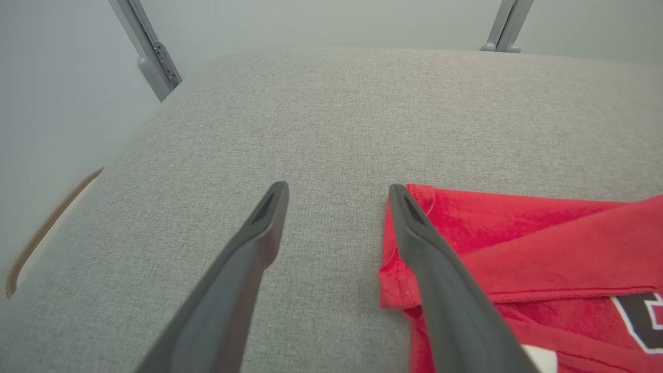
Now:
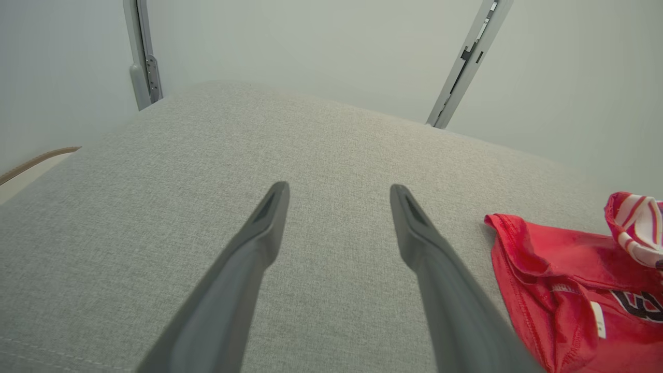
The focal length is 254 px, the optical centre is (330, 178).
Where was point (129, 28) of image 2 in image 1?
[122, 19]
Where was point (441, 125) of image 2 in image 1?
[507, 43]
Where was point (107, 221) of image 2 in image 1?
[107, 310]
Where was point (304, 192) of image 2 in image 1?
[343, 218]
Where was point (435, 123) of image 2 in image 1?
[498, 41]
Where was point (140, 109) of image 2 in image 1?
[163, 104]
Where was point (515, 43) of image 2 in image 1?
out of view
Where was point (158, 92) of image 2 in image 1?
[177, 79]
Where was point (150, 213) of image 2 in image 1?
[153, 289]
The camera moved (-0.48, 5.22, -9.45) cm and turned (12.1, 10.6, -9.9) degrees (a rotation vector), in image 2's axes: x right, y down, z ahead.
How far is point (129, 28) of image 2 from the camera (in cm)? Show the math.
Same point in image 1: (122, 19)
Lens distortion: too large to triangulate
Depth ≈ 67.7 cm
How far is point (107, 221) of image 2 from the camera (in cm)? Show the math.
Same point in image 1: (107, 310)
Lens distortion: too large to triangulate
Depth ≈ 20.7 cm
